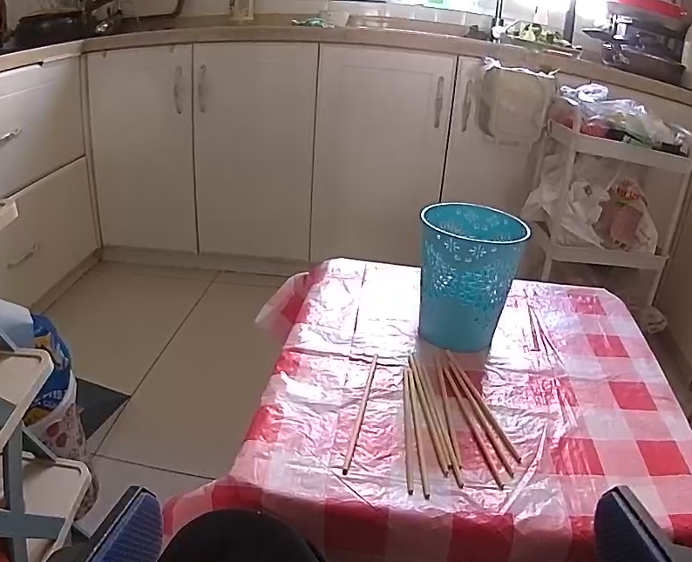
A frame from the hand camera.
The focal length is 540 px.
How far off is the red-checked cloth at (598, 420) from the spot at pixel (403, 429)? Answer: 23.5 cm
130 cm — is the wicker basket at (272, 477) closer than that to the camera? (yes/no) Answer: not found
